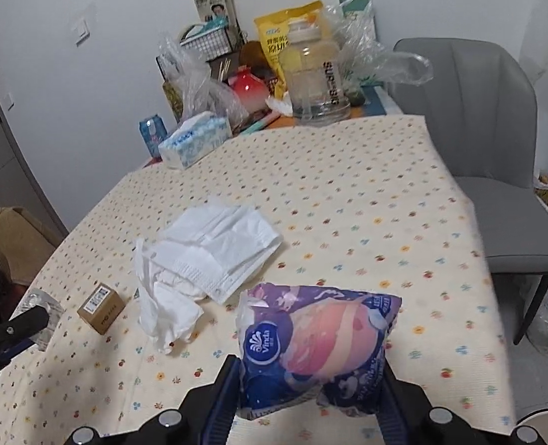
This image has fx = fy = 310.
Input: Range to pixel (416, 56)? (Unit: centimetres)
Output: 52.0
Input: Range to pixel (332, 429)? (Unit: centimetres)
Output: 15.1
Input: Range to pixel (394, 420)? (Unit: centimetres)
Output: 7.1
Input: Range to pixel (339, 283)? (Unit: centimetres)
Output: 24.9
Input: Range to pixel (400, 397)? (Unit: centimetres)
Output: 7.6
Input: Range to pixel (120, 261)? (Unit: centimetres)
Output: 39.4
